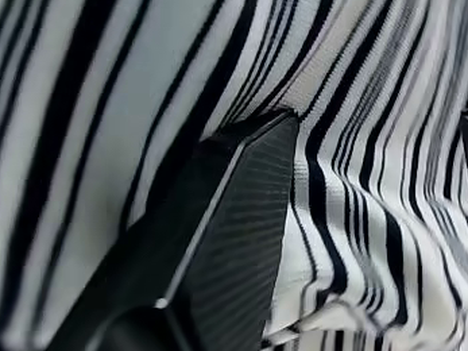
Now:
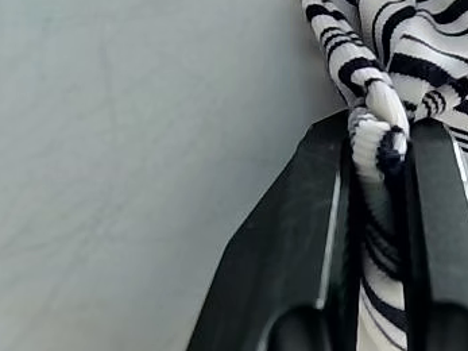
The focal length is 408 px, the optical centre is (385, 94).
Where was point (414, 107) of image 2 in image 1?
moved
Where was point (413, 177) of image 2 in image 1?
on the gripper
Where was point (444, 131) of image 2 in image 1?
moved
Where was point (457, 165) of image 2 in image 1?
moved
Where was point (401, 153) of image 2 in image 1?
moved
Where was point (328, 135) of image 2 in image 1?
on the gripper
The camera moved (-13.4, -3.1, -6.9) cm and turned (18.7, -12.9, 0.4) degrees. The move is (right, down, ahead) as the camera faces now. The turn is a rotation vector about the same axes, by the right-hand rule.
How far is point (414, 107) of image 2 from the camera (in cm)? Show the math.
Same point in image 1: it moved, so can't triangulate
Estimated depth: about 8.7 cm
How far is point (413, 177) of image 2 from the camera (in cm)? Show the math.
Same point in image 1: it moves with the camera, so can't triangulate
Estimated depth: about 6.8 cm
